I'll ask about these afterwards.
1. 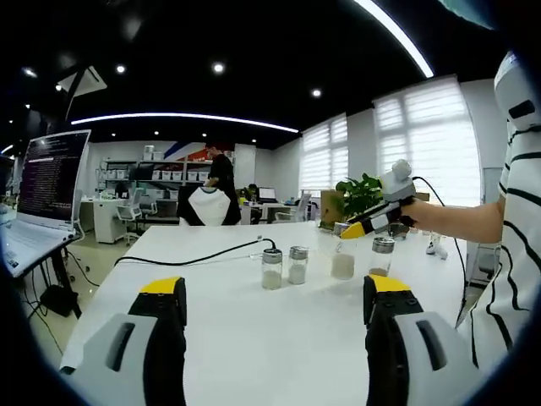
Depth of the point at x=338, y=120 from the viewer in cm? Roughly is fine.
328 cm.
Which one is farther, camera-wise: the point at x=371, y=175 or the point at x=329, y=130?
The point at x=329, y=130.
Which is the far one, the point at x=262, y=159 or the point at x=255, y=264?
The point at x=262, y=159.
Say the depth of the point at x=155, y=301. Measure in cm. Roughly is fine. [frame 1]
7 cm.
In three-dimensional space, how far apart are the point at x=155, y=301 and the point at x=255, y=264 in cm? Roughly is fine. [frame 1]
47 cm.
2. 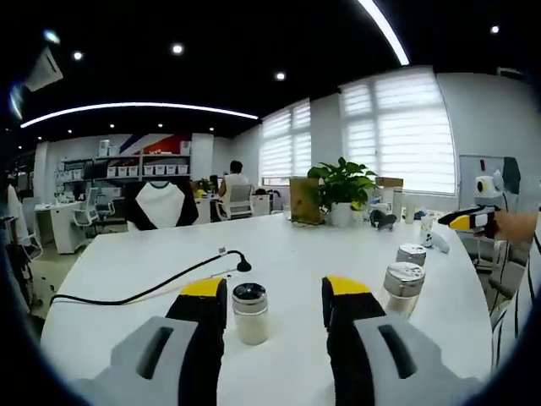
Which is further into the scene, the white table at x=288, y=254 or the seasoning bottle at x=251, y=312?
The white table.
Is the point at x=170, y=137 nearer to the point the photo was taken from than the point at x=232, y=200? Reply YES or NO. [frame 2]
NO.
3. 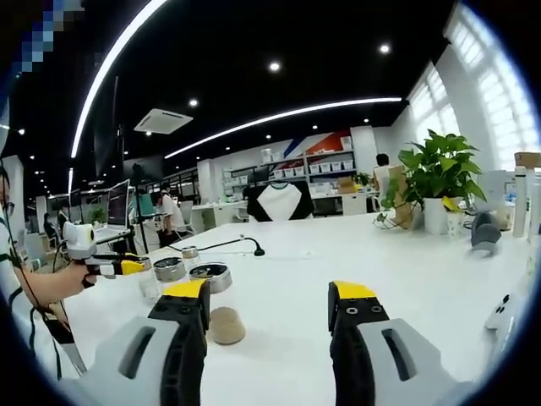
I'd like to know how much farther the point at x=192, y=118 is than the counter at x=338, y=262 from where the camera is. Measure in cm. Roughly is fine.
276 cm.
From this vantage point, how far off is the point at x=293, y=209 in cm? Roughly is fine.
124 cm.
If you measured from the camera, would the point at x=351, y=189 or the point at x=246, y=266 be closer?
The point at x=246, y=266.
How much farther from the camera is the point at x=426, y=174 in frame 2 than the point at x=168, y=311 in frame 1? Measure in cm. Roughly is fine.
156 cm.
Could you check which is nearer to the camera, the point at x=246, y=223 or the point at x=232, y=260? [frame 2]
The point at x=232, y=260.
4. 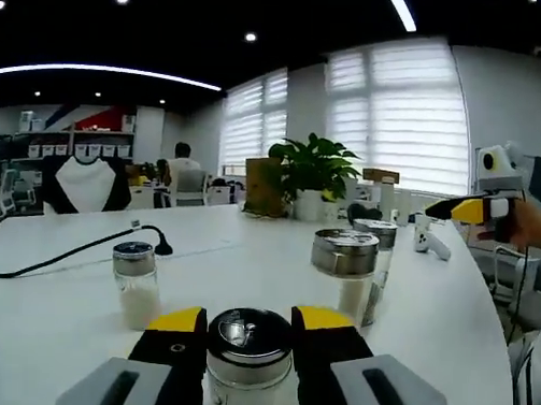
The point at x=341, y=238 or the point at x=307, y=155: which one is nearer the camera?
The point at x=341, y=238.
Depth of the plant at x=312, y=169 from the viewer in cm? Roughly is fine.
87 cm.
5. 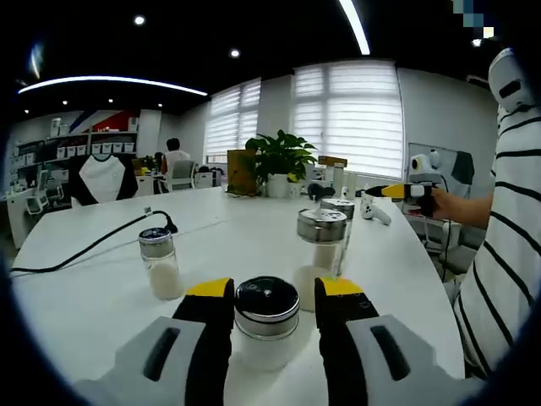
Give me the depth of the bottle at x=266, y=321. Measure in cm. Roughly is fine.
9 cm.
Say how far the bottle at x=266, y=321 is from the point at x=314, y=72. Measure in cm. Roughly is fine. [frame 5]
308 cm.
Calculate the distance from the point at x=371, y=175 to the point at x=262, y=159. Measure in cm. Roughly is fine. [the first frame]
381 cm.
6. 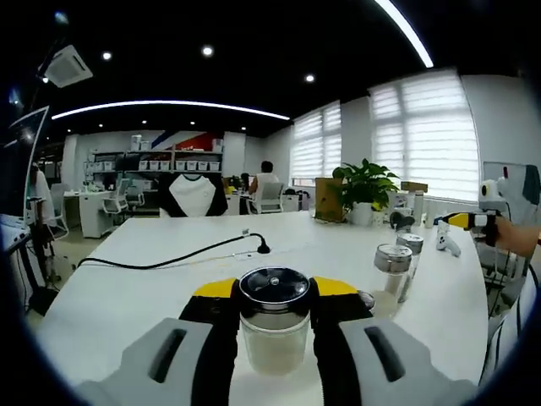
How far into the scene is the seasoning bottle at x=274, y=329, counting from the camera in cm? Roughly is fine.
8 cm.
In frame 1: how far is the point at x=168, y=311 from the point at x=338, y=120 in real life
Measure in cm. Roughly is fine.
390 cm.
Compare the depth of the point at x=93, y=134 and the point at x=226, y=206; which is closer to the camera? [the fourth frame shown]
The point at x=226, y=206.
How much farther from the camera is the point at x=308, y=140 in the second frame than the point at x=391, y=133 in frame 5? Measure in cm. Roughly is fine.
127 cm.
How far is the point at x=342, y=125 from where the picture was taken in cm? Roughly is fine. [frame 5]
219 cm.
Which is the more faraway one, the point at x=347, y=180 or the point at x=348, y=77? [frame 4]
The point at x=348, y=77.
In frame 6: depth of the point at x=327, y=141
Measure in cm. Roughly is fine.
330 cm.
